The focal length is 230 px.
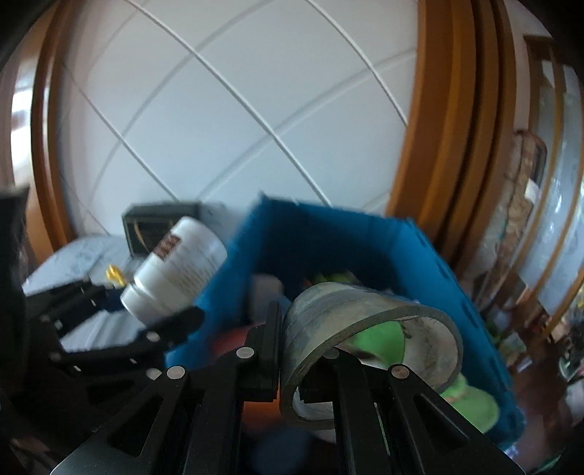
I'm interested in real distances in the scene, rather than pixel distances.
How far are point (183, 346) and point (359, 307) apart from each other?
16.0cm

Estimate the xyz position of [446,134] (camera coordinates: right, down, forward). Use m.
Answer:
(0.493, -0.355, 0.504)

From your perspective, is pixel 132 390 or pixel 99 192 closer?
pixel 132 390

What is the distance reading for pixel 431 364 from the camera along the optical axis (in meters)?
0.09

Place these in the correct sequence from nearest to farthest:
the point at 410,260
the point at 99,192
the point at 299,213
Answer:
the point at 410,260 < the point at 299,213 < the point at 99,192

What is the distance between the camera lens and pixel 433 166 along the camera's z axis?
1.903ft

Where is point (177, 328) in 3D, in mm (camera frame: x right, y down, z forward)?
(-61, 44, 108)

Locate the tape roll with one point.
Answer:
(369, 336)

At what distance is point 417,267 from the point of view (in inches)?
16.81

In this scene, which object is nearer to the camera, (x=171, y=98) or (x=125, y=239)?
(x=171, y=98)

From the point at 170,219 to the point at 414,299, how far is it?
0.70 metres

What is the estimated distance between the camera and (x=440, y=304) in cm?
32.4

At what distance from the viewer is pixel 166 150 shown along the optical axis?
63.9 centimetres

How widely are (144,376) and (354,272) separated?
1.895ft

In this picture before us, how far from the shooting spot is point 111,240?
0.76 metres

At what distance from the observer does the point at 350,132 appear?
0.64 meters

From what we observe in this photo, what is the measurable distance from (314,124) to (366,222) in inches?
13.90

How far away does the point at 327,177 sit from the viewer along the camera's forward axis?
0.72m
